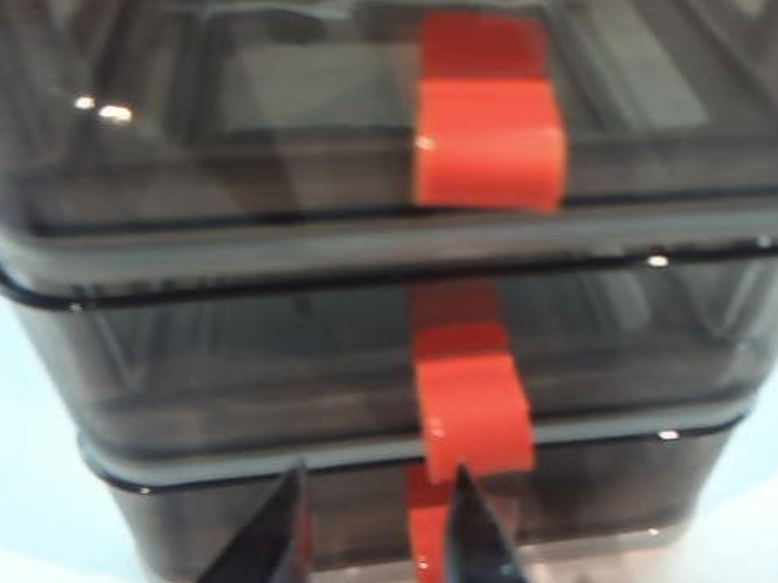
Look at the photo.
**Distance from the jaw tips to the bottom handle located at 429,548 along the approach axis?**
1.3 inches ahead.

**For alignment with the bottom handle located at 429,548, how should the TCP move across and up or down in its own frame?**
Go 0.1 inches to the right and 2.2 inches down.

